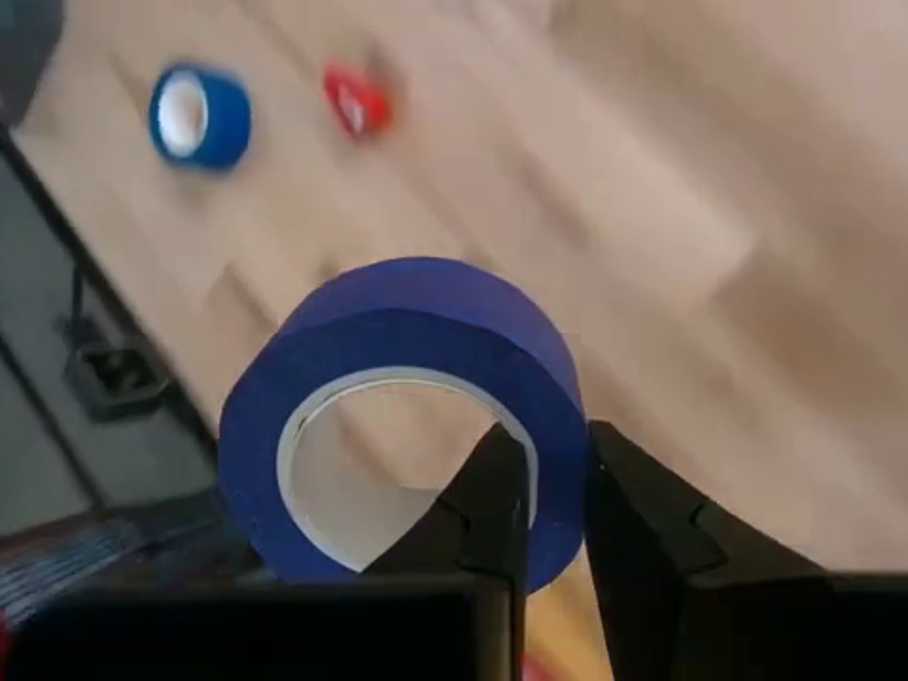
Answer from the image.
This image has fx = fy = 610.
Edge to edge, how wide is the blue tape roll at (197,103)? 6.6 centimeters
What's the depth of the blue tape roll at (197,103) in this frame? 36.7 centimeters
